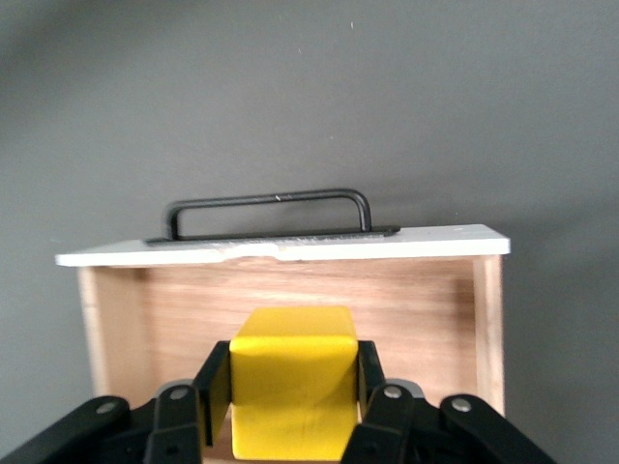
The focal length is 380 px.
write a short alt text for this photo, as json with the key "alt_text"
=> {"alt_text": "a black gripper holding a yellow block above an open wooden drawer with a black handle"}
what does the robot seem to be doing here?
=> holding a block over an open drawer
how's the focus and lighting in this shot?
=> a bit soft, with dim, uneven lighting
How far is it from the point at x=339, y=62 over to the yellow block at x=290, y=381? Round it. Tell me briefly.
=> The point at x=339, y=62 and the yellow block at x=290, y=381 sit about 33 cm from each other.
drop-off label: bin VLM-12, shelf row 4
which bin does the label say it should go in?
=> it should go in bin VLM-12.
